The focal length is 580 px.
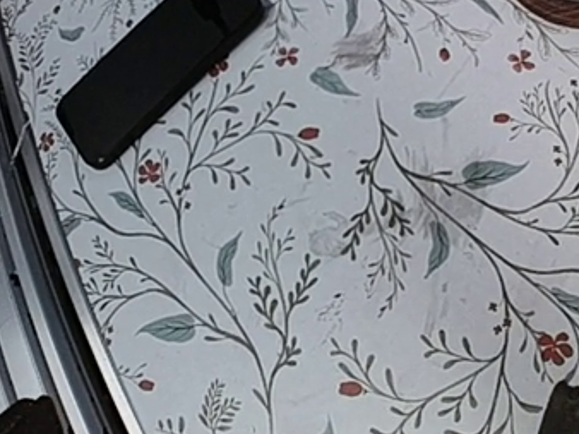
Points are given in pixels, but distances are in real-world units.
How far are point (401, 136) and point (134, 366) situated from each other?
18.1 centimetres

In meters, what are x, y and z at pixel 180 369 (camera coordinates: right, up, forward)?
(-0.054, -0.077, 0.284)

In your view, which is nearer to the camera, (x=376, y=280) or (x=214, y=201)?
(x=376, y=280)

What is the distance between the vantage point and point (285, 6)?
34.3cm

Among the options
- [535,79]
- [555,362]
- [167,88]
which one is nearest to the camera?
[555,362]

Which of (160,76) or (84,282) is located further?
(160,76)

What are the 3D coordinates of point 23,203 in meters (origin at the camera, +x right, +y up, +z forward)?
(-0.174, 0.005, 0.356)

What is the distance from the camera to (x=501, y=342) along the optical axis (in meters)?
0.241

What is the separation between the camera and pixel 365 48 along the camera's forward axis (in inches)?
12.36

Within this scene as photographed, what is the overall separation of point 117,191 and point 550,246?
23.7cm

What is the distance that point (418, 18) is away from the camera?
0.310 m

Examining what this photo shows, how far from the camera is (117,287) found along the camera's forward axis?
1.020ft

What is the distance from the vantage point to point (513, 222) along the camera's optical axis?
25.7cm

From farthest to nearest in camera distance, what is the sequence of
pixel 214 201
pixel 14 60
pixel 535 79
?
pixel 14 60 → pixel 214 201 → pixel 535 79

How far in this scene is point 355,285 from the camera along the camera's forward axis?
272 millimetres

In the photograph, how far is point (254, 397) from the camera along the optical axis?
26.8cm

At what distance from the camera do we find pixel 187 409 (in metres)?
0.276

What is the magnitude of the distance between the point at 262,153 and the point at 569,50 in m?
0.174

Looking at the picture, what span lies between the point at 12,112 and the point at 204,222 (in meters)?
0.194

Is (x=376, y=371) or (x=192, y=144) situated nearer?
(x=376, y=371)

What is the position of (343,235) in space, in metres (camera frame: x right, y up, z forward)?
(0.026, -0.009, 0.282)

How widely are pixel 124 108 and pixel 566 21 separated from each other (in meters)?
0.262

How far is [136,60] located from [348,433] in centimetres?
25.4
